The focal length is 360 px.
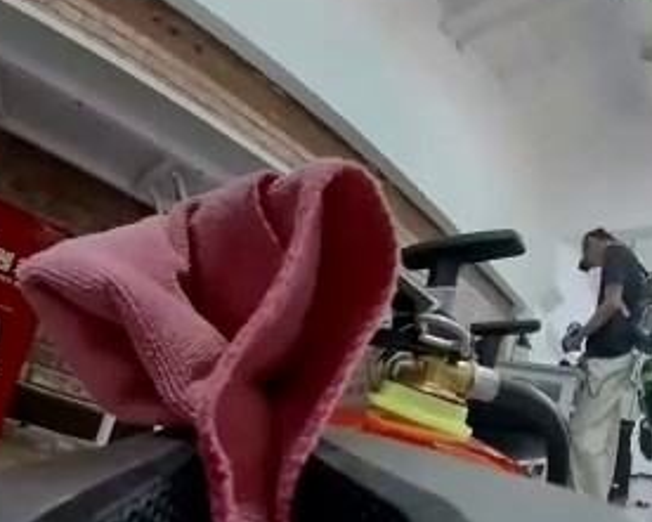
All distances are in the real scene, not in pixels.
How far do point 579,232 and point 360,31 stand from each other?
2.698m

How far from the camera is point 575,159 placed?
3147 mm

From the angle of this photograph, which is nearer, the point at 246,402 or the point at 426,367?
the point at 246,402

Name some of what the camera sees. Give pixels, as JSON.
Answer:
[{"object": "cloth", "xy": [244, 312]}]

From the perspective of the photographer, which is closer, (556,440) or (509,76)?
(556,440)

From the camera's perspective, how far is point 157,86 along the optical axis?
1.538 feet

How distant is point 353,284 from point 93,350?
7.7 centimetres

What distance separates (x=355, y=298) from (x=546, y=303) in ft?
11.548

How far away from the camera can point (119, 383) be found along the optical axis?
9.1 cm

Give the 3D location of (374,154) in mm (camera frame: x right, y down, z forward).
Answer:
(232, -489, 1631)

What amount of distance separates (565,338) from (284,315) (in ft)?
7.444

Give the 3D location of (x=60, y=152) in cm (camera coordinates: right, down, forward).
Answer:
(-65.7, -27.2, 71.7)

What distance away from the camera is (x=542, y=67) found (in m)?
2.527

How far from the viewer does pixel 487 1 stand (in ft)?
6.350

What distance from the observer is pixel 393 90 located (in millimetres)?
1723

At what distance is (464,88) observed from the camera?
2.295 meters

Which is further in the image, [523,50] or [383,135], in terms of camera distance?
[523,50]

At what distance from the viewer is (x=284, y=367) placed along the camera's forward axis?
0.333ft
